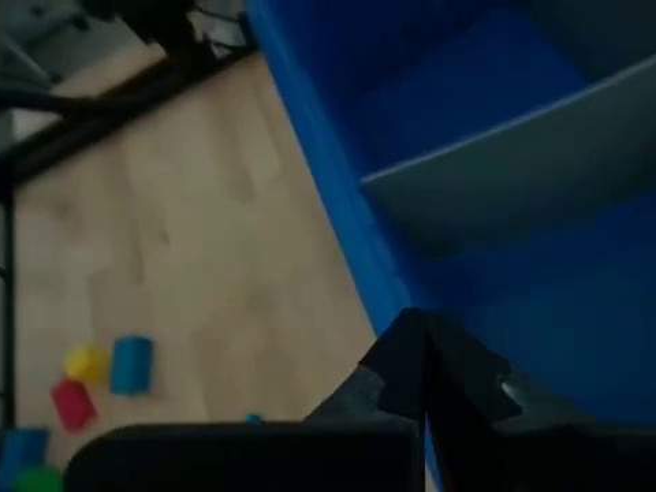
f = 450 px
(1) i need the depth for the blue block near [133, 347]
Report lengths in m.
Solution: Roughly 0.492 m from the viewpoint.
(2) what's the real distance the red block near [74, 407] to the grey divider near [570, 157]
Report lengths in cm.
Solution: My estimate is 57.5 cm.
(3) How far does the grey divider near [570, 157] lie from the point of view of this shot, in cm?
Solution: 31.8 cm.
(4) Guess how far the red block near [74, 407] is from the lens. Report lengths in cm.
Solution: 50.0 cm from the camera.
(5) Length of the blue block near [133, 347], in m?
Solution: It measures roughly 0.062 m.
